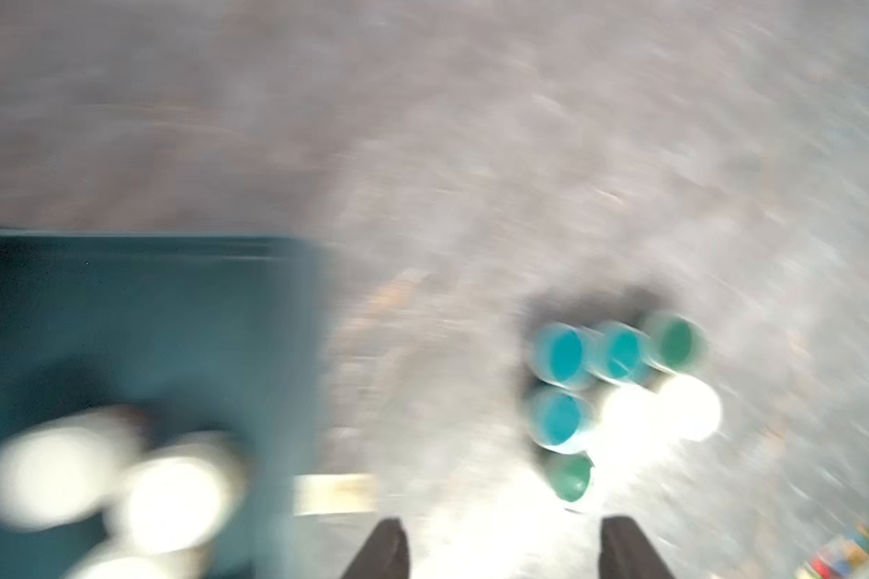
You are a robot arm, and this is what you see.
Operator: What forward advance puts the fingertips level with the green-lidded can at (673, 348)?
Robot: 17.0 centimetres
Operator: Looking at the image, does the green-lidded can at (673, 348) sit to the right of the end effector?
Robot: Yes
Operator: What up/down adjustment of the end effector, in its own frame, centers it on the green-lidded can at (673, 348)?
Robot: Down 7.6 centimetres
